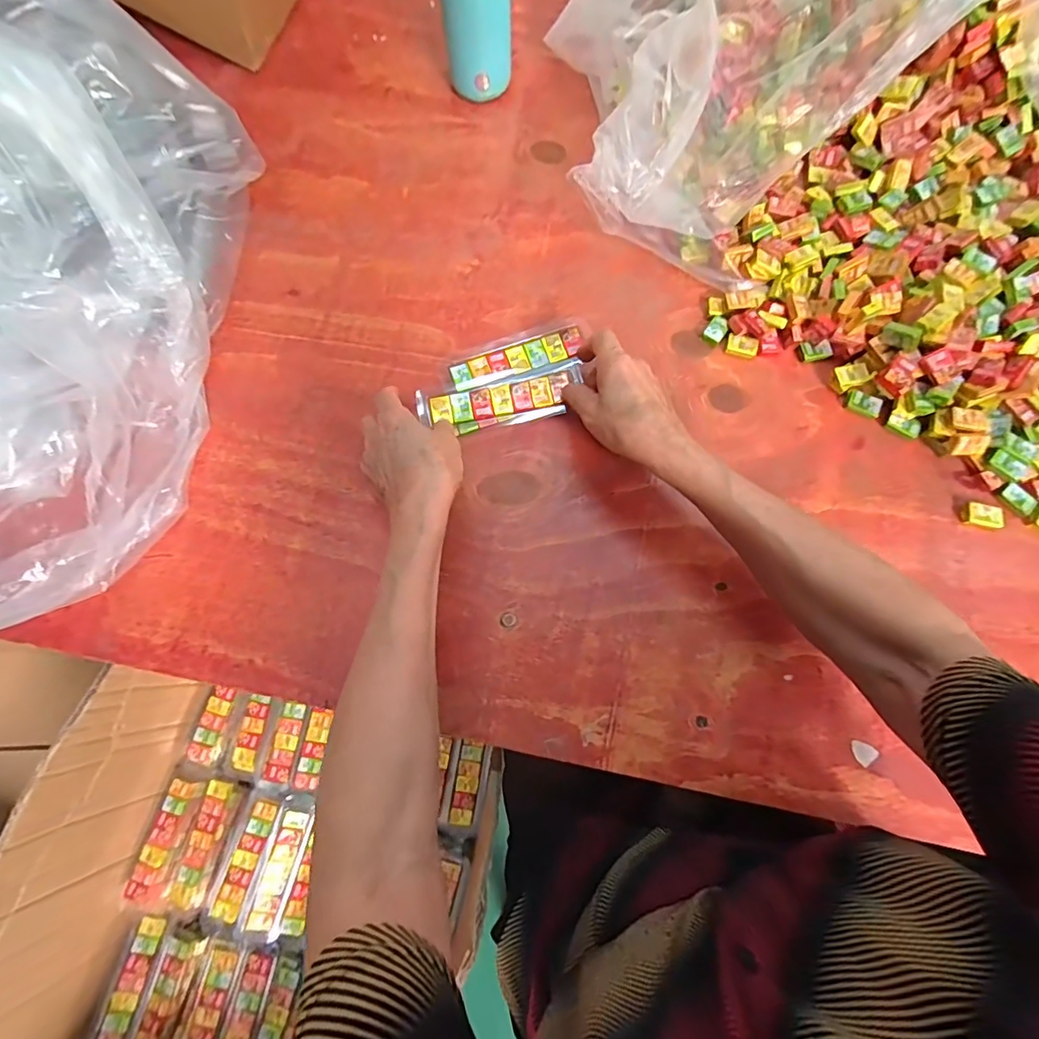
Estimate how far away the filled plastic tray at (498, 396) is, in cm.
41.0
